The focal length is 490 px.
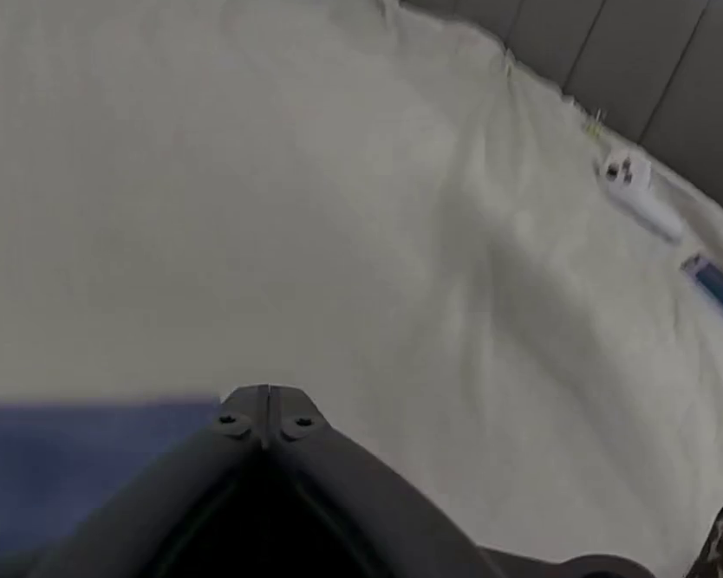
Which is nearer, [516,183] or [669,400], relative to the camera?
[669,400]

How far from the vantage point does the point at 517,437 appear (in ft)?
0.885

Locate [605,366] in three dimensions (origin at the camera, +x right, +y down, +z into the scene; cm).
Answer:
(17.7, 6.3, 33.6)

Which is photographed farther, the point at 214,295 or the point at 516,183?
the point at 516,183

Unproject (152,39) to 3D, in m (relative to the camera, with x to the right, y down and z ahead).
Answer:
(-0.222, -0.265, 0.443)

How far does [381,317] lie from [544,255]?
18.6 centimetres

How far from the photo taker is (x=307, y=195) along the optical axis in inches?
13.69

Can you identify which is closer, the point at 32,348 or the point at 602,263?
the point at 32,348

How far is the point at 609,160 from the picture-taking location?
1.841 feet

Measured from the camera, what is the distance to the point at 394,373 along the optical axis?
0.270 m

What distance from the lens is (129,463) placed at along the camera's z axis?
0.581 feet

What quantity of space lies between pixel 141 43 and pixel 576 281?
48.0 centimetres

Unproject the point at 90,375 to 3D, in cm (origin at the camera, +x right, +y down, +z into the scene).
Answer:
(-11.8, 4.4, 19.7)

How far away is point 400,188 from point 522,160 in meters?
0.194

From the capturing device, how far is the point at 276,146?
378mm

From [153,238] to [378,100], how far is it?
1.092 feet

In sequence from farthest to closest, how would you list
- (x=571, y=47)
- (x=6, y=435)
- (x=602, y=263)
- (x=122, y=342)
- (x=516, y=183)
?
(x=571, y=47)
(x=516, y=183)
(x=602, y=263)
(x=122, y=342)
(x=6, y=435)

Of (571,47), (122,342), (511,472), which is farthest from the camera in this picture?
(571,47)

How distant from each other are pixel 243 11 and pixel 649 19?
1.989 feet

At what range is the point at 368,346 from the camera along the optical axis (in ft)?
0.906

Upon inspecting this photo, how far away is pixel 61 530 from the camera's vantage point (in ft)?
0.481

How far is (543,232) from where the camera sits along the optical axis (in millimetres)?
432

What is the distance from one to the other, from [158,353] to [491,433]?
0.589 ft
